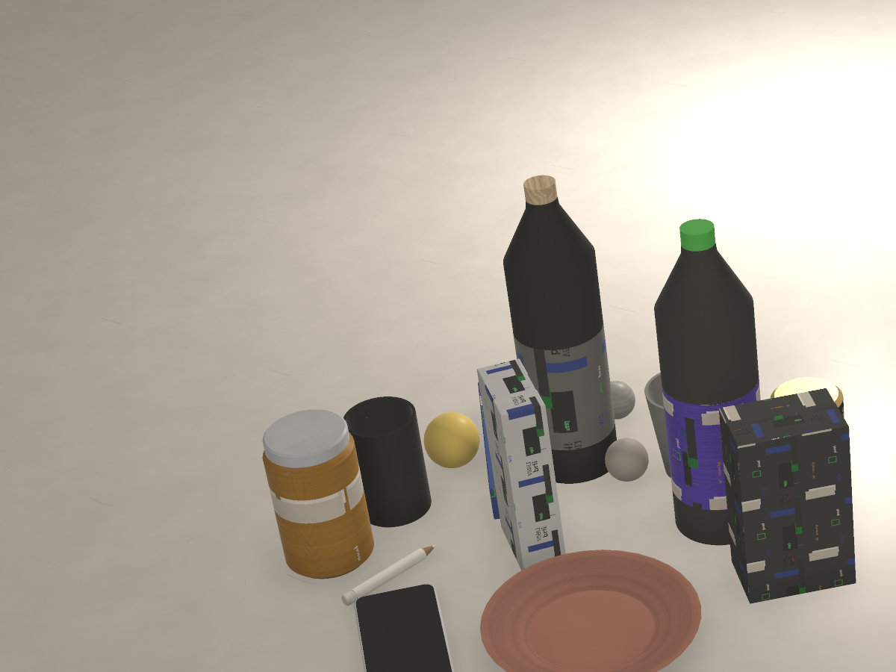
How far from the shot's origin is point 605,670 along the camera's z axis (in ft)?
5.486

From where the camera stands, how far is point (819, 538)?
1.706m

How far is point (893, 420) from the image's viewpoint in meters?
1.948

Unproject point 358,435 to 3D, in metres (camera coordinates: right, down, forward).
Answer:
(-0.085, 0.095, 1.864)

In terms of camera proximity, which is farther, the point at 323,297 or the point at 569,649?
the point at 323,297

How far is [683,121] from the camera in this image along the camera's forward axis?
262.9cm

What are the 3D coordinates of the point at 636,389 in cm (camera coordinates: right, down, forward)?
(20.0, 5.6, 206.5)

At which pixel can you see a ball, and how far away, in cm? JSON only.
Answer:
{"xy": [452, 440], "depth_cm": 194.9}

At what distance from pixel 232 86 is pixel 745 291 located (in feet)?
4.650

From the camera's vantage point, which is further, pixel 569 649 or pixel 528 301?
pixel 528 301

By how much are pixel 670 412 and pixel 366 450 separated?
29.9cm

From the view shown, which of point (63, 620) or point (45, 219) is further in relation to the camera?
point (45, 219)

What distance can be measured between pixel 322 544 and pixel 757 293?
64.8 centimetres

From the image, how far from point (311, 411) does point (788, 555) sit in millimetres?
463

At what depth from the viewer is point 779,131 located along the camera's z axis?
8.403 feet

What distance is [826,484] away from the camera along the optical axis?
1.679 meters

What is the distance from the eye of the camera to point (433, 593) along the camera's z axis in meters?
1.796

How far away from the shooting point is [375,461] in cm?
187.2

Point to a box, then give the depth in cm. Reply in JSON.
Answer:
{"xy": [521, 462], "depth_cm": 174.6}
